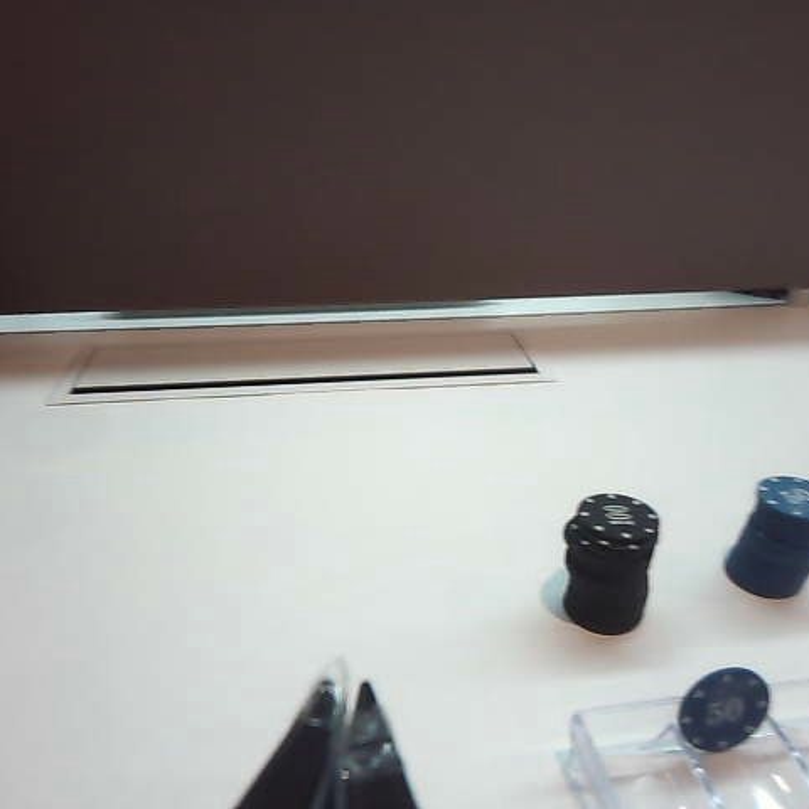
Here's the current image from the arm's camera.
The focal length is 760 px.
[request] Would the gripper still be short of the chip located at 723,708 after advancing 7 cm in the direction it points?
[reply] Yes
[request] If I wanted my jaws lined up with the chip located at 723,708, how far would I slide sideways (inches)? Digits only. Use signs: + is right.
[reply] 5.0
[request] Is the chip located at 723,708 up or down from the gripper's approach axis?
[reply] down
